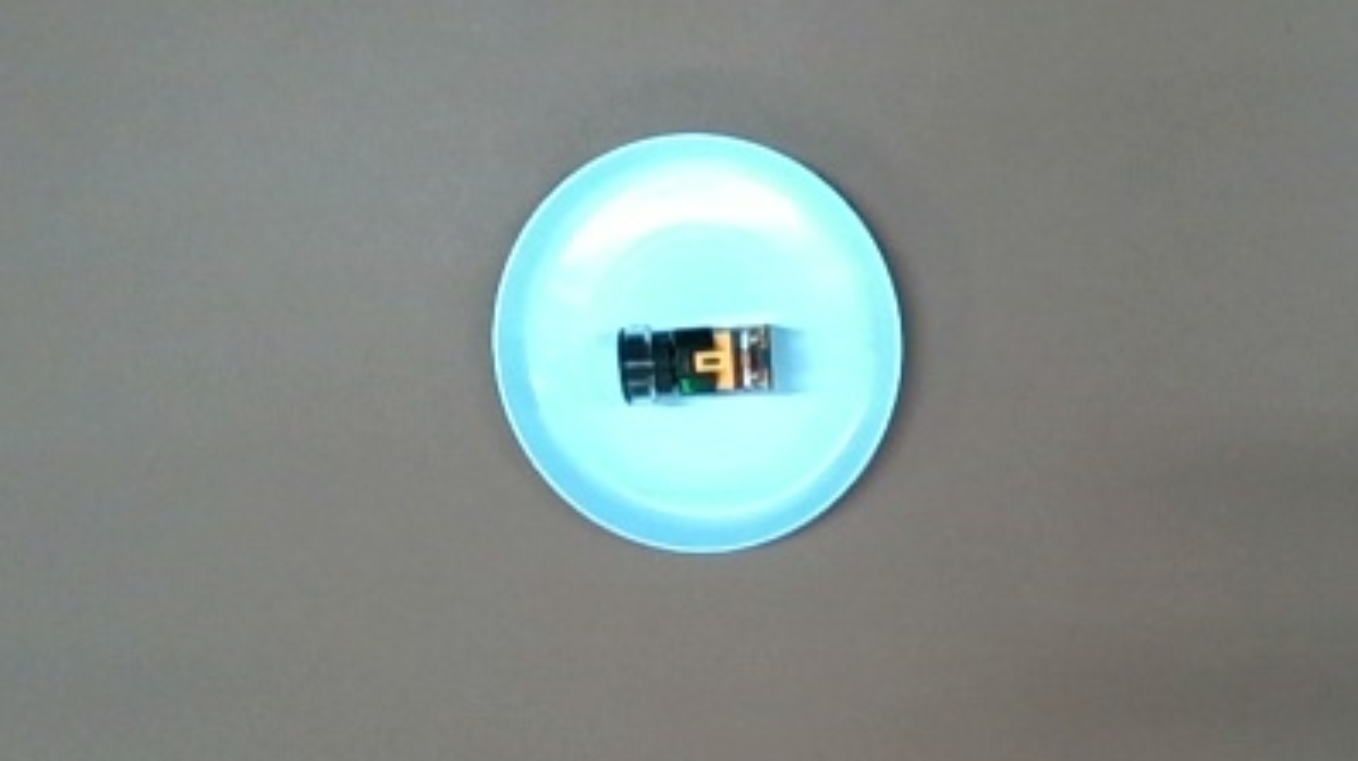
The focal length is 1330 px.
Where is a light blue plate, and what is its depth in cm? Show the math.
Position in the image: (684, 226)
Edges: (551, 196), (845, 490)
Size in pixels = sqrt((845 - 551)^2 + (490 - 196)^2) = 416 px
Actual size: about 18.5 cm
Depth = focal length * actual size / size in pixels = 1330 * 18.5 / 416 = 59.1 cm
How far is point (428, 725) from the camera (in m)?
0.659
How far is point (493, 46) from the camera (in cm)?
58.8
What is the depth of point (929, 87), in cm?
58.0
